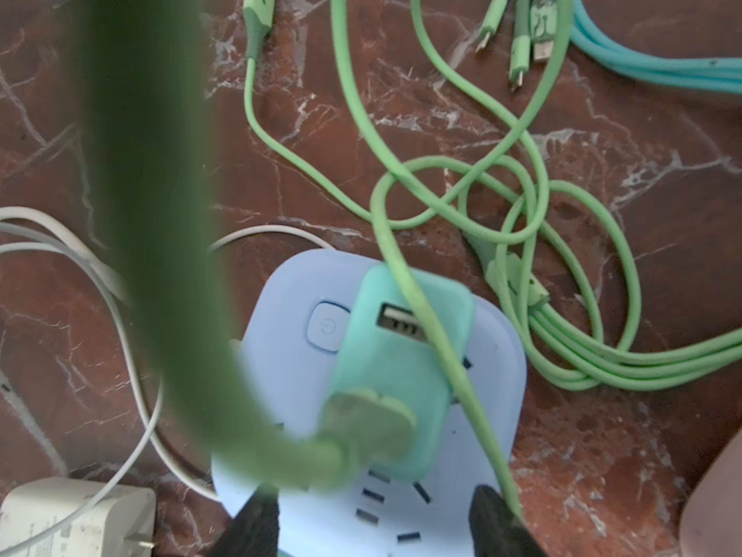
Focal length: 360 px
depth at the blue socket at x=293, y=396	126 mm.
gripper line-up move for the blue socket at x=293, y=396	25 mm to the left, then 1 mm up.
TCP delta to the teal plug at x=397, y=373	7 mm to the right, then 41 mm up, then 2 mm back.
